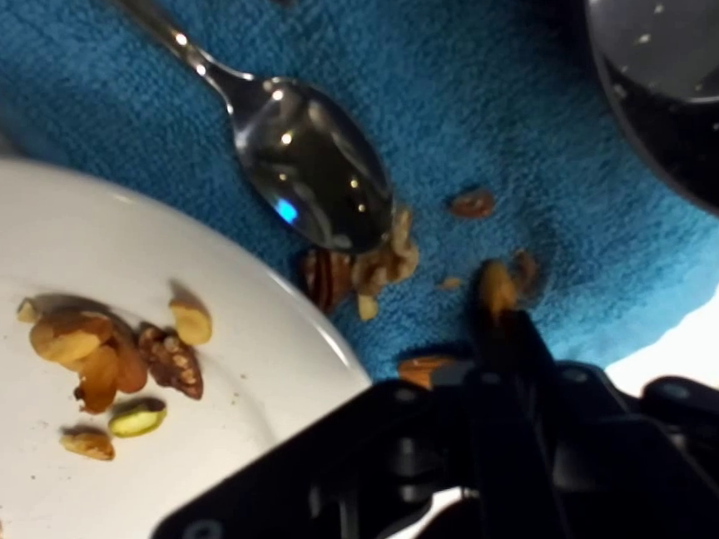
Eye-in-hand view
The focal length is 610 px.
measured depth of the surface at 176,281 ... 154 millimetres
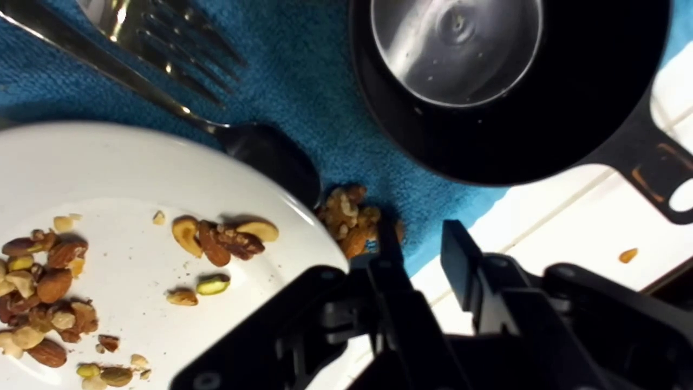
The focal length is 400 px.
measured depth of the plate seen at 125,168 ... 157 millimetres
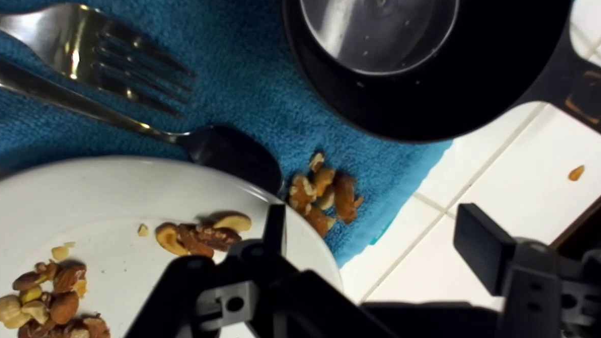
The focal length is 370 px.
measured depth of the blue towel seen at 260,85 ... 166 millimetres
